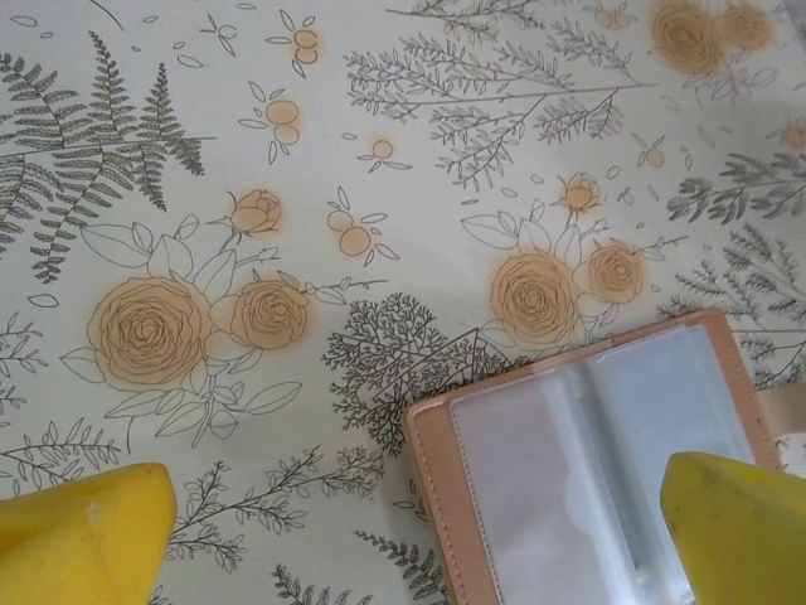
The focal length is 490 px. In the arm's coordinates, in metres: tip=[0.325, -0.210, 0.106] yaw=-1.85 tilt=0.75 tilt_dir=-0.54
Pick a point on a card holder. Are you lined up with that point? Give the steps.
Card holder: pixel (542, 459)
Going straight down, the gripper lands at: (357, 461)
Gap right in the image ≈ 0.071 m
Gap up in the image ≈ -0.001 m
Image right, in the arm's axes = (cos(yaw), sin(yaw)) = (cos(-1.85), sin(-1.85)) = (-0.276, -0.961)
Image up, in the arm's axes = (-sin(yaw), cos(yaw)) = (0.961, -0.276)
Move = gap right · image right + gap up · image up = 0.071 · (-0.276, -0.961) + (-0.001) · (0.961, -0.276) = (-0.021, -0.068) m
New position = tip + move = (0.325, -0.210) + (-0.021, -0.068) = (0.304, -0.278) m
Length of the move = √((-0.021)² + (-0.068)²) = 0.071 m
Lined up (within 0.02 m)? 0.071 ≥ 0.02, so no
